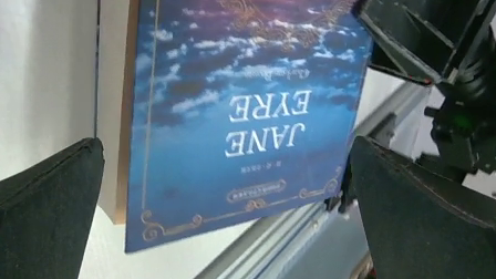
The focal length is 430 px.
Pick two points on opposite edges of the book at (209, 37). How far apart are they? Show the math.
Actual size ≈ 14.3 cm
Opposite edges: (99, 33), (369, 43)
Size in the image = √((369 - 99)² + (43 - 33)²) = 270 px
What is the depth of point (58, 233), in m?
0.111
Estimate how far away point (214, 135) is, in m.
0.204
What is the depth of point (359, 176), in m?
0.138
